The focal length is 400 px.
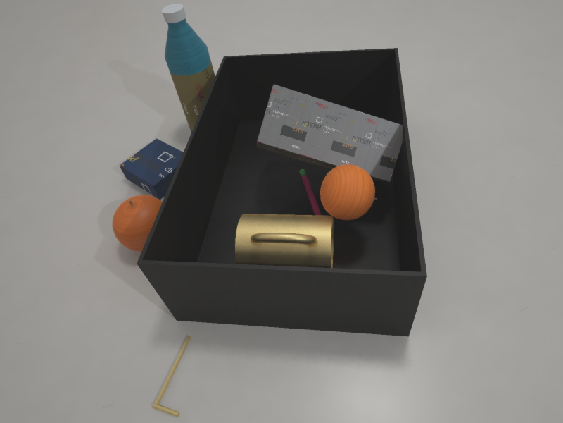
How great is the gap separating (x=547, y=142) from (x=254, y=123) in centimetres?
45.3

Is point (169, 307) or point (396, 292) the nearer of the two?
point (396, 292)

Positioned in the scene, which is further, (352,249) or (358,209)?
(352,249)

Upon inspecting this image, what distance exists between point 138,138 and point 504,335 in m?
0.620

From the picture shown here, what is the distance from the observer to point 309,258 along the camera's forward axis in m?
0.428

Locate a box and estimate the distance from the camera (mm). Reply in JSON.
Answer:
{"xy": [153, 167], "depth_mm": 600}

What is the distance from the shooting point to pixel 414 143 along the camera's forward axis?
0.613 m

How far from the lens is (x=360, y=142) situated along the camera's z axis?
465 mm

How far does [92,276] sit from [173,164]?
19.3 cm

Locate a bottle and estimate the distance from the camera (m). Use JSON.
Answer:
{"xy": [187, 63], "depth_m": 0.571}

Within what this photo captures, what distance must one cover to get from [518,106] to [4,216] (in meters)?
0.828

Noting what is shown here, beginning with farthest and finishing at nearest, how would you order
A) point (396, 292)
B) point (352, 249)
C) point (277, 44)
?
point (277, 44) → point (352, 249) → point (396, 292)

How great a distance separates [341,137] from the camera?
46.3cm

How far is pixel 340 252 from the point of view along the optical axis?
1.621 feet

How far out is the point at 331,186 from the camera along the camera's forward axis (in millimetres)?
430

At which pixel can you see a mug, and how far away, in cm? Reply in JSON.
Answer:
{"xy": [281, 250], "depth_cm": 43.1}

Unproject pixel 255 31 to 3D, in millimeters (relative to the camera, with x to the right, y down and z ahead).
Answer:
(-60, -419, 925)

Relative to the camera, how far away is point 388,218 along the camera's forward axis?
521mm

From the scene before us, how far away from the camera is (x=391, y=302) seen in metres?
0.370

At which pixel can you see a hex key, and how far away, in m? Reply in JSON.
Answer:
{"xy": [167, 382], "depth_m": 0.413}

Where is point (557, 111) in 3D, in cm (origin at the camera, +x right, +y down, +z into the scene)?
(43.3, -15.6, 62.3)
